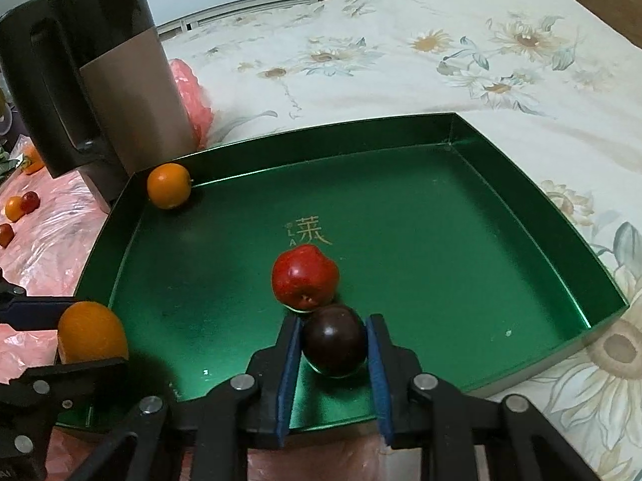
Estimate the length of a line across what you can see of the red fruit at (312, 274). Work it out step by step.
True size: about 3.2 cm
Opposite edges: (273, 289), (336, 266)
Size in the image = sqrt((336 - 273)^2 + (289 - 266)^2) = 67 px
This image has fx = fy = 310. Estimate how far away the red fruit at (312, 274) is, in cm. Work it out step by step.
Depth = focal length * true size / size in the image = 310 * 3.2 / 67 = 14.8 cm
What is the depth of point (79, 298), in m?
0.137
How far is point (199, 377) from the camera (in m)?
0.135
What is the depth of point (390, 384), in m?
0.080
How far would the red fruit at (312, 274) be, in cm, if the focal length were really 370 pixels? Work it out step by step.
Depth = focal length * true size / size in the image = 370 * 3.2 / 67 = 17.7 cm
